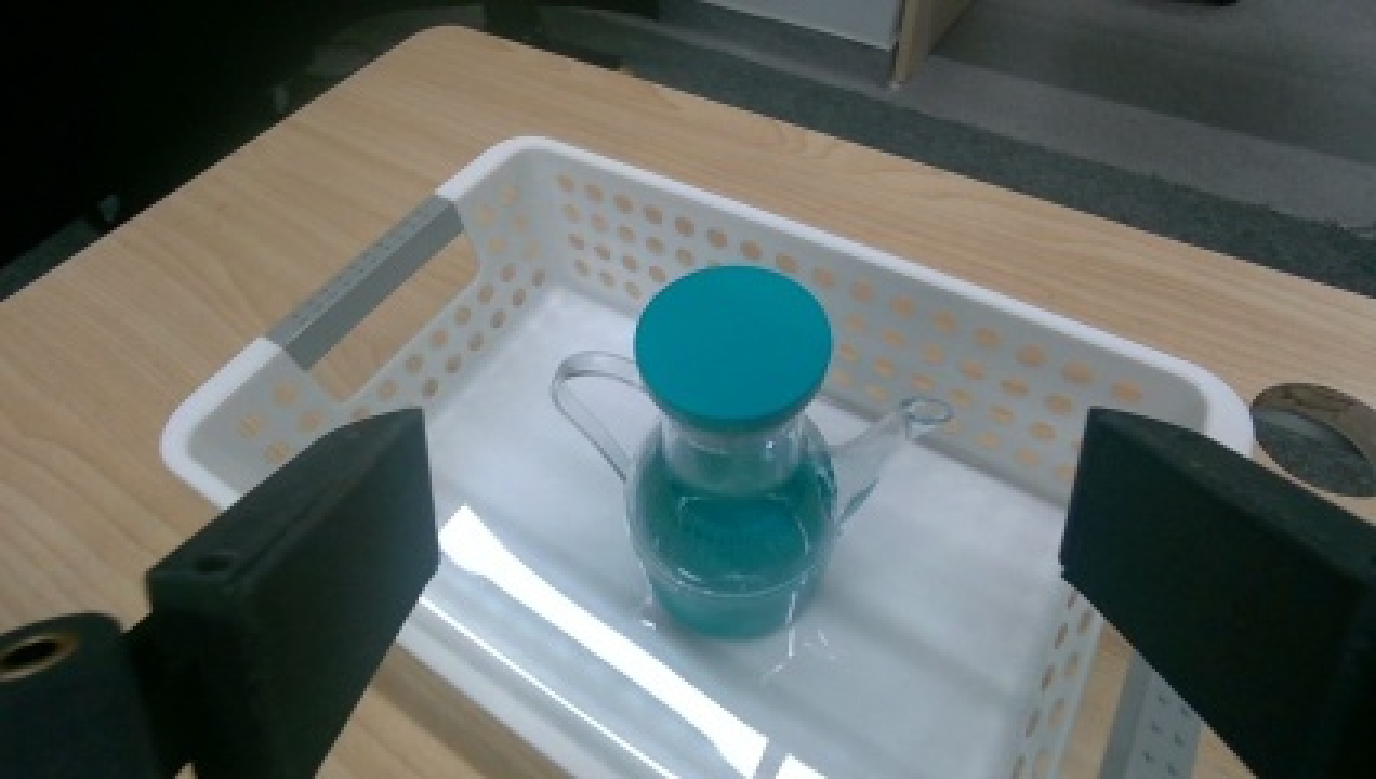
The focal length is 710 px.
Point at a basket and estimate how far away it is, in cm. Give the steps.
Position in the image: (920, 683)
Edge pixels: (257, 340), (1095, 645)
Span in the image = √((1095 − 257)² + (645 − 340)²) = 892 px
Physical span ≈ 26.8 cm
Depth = focal length × physical span / span in the image = 710 × 26.8 / 892 = 21.3 cm
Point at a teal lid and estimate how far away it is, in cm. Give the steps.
Position in the image: (731, 332)
Edge pixels: (634, 348), (829, 348)
Span in the image = 829 − 634 = 195 px
Physical span ≈ 4.3 cm
Depth = focal length × physical span / span in the image = 710 × 4.3 / 195 = 15.7 cm
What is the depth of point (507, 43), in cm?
47.5
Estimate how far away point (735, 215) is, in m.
0.246
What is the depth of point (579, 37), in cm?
167.7
